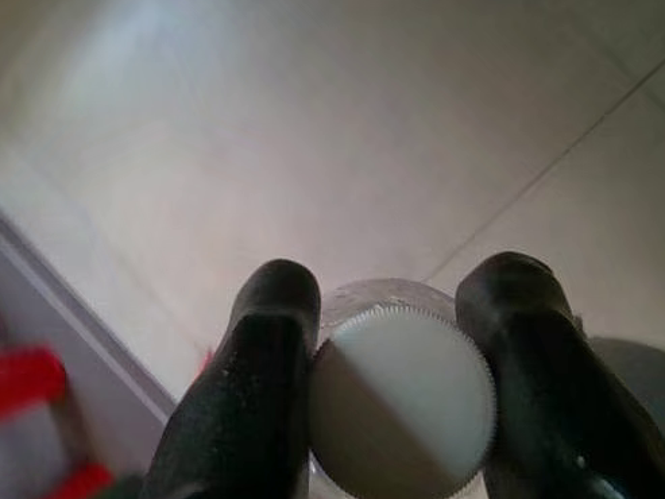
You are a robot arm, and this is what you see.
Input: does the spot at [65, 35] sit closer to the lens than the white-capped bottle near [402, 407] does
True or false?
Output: false
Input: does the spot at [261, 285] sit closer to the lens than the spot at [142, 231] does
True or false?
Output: true
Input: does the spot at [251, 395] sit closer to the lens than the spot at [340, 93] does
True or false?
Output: true
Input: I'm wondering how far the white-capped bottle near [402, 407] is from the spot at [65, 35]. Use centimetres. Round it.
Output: 82 centimetres
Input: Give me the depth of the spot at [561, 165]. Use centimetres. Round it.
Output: 56 centimetres
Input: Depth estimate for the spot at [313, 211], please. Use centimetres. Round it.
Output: 63 centimetres
